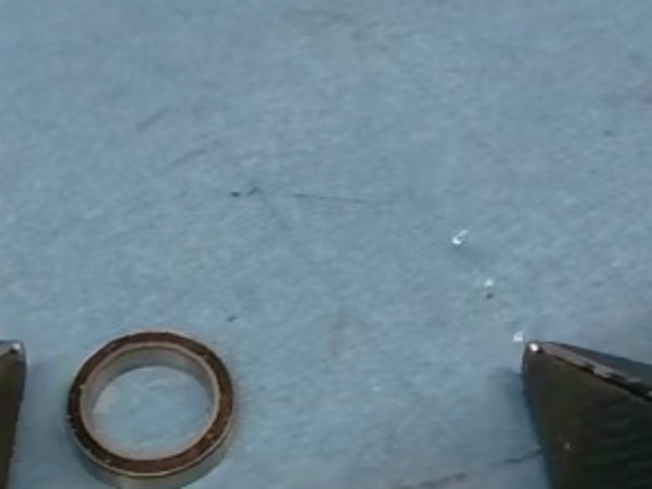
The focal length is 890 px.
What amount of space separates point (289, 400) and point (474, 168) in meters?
0.049

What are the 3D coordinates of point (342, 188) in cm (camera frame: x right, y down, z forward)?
(0.2, -0.8, 13.0)

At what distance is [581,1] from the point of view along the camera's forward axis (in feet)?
0.540

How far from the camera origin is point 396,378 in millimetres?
109

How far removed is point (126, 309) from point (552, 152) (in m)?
0.068

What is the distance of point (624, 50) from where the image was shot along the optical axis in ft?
0.511

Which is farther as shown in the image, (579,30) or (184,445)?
(579,30)

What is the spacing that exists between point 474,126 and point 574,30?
3.2cm

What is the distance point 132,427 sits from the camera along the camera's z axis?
0.333 ft

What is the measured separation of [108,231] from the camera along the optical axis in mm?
122

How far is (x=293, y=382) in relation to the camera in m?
0.107

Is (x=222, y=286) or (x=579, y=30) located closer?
(x=222, y=286)

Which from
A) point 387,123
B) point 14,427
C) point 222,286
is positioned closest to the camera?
point 14,427

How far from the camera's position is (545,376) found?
0.343ft

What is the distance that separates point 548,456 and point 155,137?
74mm

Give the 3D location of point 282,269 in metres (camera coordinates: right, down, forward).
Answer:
(-0.006, 0.003, 0.120)

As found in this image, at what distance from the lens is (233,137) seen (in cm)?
13.7

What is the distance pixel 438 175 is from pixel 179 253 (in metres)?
0.040

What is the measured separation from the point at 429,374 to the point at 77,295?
4.7cm

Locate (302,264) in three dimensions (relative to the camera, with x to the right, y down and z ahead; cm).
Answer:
(-0.3, 0.3, 12.0)

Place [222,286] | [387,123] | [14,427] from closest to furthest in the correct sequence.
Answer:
1. [14,427]
2. [222,286]
3. [387,123]

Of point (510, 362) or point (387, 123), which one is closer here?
point (510, 362)

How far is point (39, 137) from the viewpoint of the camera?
0.134 meters
